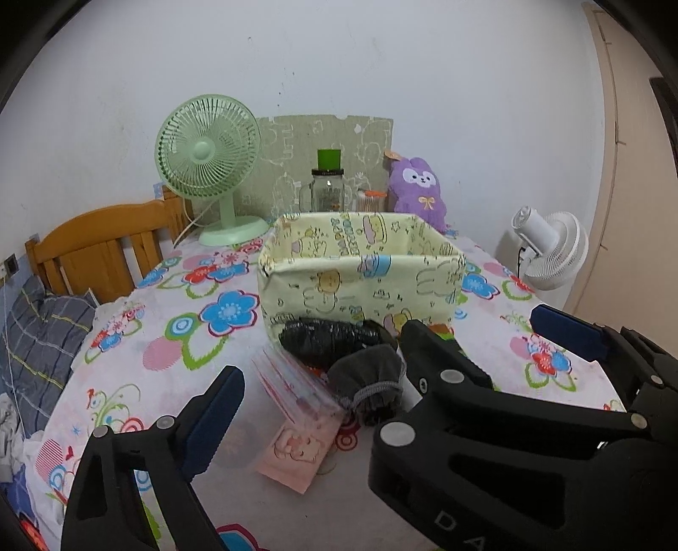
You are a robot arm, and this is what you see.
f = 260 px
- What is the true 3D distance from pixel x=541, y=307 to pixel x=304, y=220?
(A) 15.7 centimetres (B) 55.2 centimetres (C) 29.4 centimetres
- C
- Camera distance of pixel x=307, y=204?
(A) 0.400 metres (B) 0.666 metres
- B
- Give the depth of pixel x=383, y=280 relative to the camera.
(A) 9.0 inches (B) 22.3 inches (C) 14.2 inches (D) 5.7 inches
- A
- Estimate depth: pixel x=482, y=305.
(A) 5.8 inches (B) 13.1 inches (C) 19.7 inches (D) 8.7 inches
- B
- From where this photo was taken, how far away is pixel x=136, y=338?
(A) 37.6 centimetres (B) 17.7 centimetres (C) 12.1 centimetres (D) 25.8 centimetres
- D
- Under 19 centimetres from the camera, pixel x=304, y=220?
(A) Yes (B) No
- B
